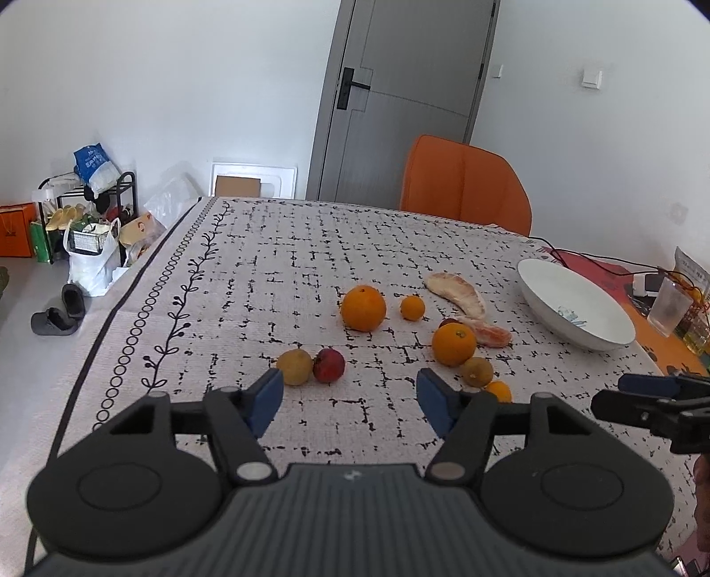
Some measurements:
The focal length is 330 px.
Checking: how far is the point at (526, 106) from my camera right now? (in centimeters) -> 122.2 cm from the camera.
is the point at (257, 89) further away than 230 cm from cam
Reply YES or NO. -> NO
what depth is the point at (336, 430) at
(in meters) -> The depth is 0.207 m.
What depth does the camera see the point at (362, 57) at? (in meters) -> Its depth is about 1.381 m.
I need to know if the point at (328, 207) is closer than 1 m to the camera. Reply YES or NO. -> YES
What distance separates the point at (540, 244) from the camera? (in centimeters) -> Estimated at 67.3 cm.
